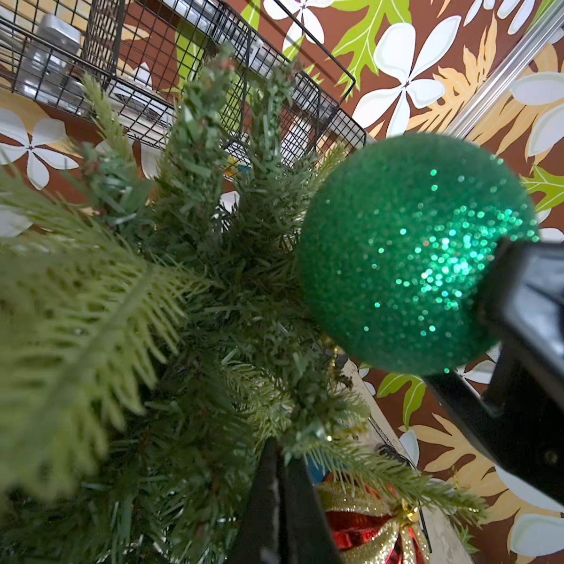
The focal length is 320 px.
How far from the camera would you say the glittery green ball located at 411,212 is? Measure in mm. Approximately 62 millimetres.
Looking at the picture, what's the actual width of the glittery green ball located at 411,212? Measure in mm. Approximately 39 millimetres.
